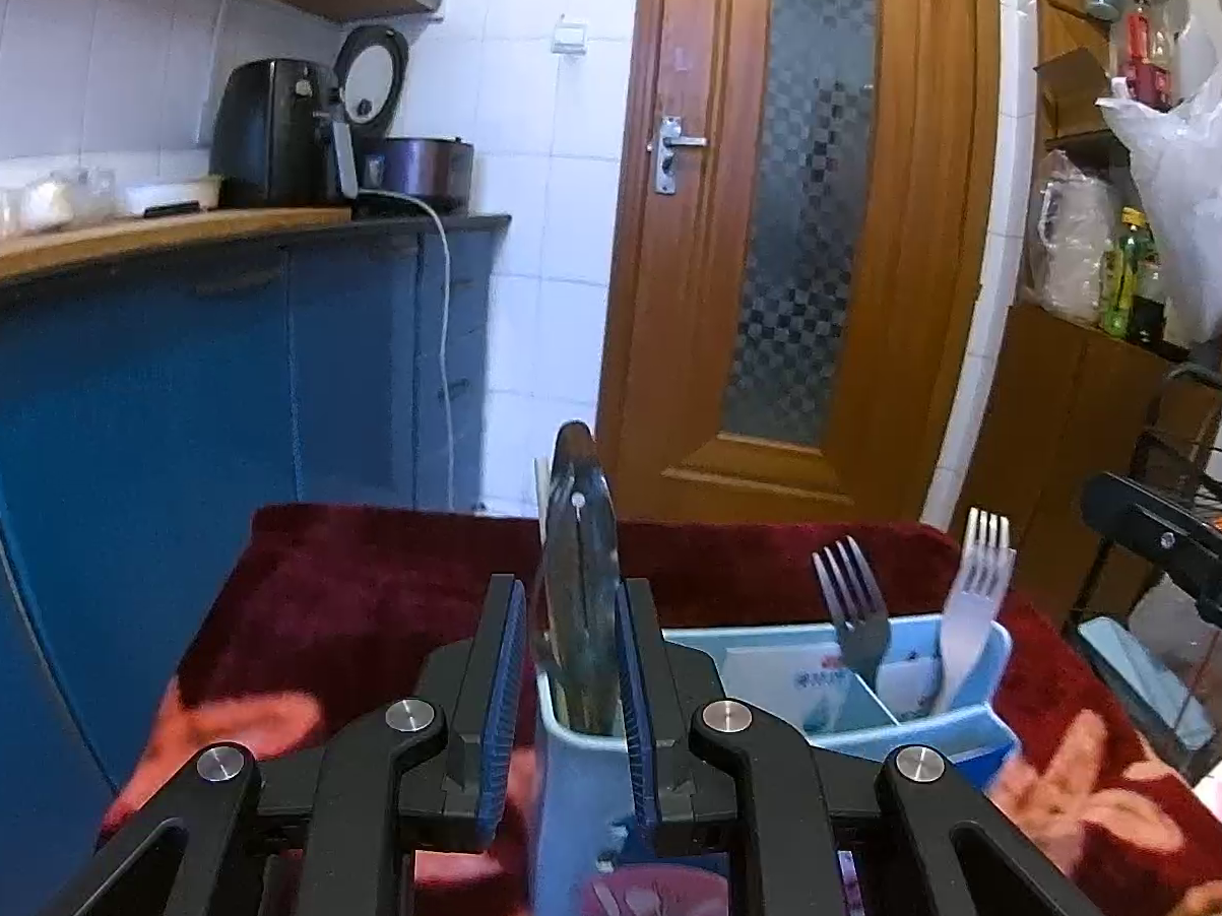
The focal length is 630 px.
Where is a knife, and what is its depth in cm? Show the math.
Pixel: (578, 550)
Edge pixels: (543, 581), (621, 579)
Apparent size = √((621 − 543)² + (581 − 579)²) = 78 px
Physical size ≈ 1.5 cm
Depth = focal length × physical size ÷ apparent size = 630 × 1.5 ÷ 78 = 12.1 cm
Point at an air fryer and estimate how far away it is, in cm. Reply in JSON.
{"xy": [279, 132], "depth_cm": 87.8}
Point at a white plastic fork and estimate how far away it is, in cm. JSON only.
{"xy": [974, 601], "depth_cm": 21.6}
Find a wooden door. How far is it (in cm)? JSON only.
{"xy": [813, 195], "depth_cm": 124.6}
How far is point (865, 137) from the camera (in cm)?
117.3
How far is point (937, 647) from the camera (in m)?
0.224
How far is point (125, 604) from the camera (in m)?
0.524
